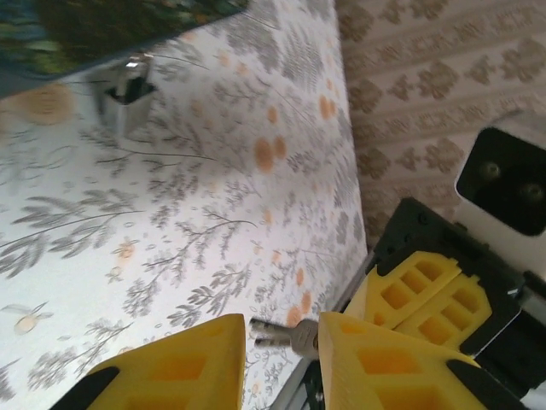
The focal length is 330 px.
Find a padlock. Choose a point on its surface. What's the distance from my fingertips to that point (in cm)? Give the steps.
Where the fingertips would meet: at (282, 327), depth: about 9.4 cm
Padlock: at (128, 102), depth: about 18.9 cm
Ahead = object depth - fingertip depth = 18.9 - 9.4 = 9.5 cm
Right of the fingertips: about -8.6 cm
Down from the fingertips: about -9.3 cm
Distance = sqrt(ahead^2 + right^2 + down^2) = sqrt(9.5^2 + (-8.6)^2 + (-9.3)^2) = 15.8 cm
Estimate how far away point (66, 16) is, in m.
0.114
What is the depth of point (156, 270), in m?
0.233
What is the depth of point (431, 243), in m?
0.161
